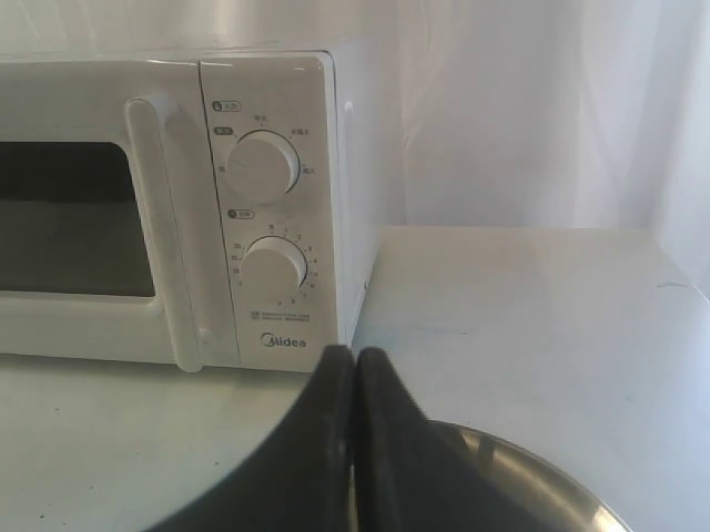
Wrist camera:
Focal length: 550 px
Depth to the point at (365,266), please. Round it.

23 inches

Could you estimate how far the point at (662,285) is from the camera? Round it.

24 inches

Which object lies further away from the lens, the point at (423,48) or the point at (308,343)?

the point at (423,48)

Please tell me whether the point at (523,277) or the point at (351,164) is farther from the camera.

the point at (523,277)

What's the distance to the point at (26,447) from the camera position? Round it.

16 inches

